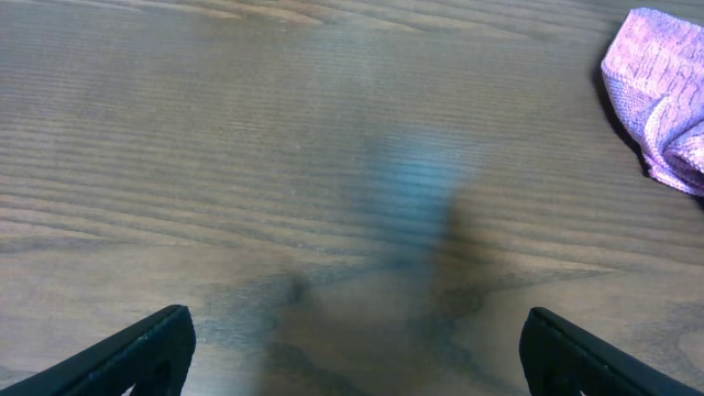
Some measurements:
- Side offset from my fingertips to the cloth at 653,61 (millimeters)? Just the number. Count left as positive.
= -215
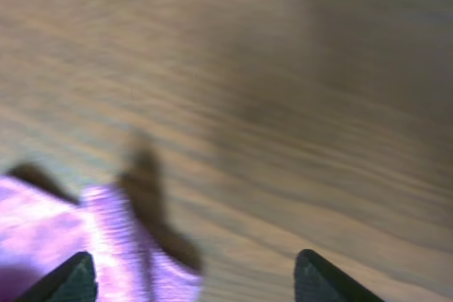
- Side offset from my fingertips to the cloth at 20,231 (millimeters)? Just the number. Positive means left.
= 100
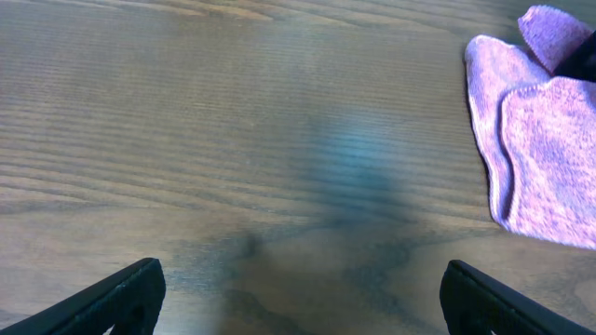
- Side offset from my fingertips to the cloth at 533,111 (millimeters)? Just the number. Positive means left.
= -178
